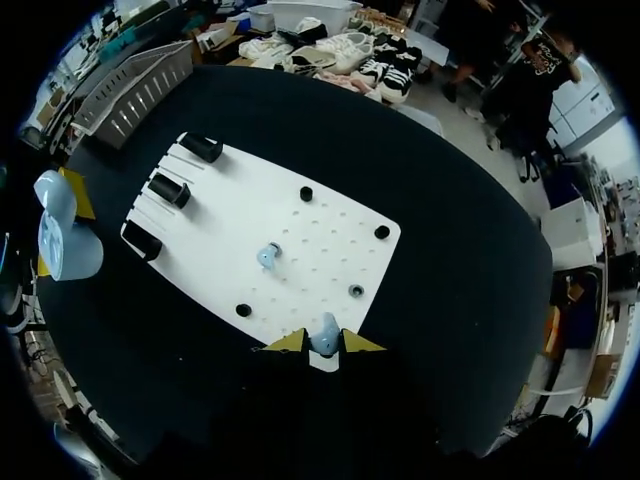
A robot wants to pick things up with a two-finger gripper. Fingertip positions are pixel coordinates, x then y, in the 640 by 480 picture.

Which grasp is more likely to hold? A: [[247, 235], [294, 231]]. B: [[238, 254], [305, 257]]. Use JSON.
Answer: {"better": "B", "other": "misses"}

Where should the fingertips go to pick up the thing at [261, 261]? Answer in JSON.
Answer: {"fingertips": [[251, 258], [290, 260]]}

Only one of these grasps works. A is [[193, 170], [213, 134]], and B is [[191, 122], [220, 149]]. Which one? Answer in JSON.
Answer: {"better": "A", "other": "finger_hits_object"}

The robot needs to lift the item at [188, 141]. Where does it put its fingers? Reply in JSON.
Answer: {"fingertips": [[193, 166], [217, 139]]}

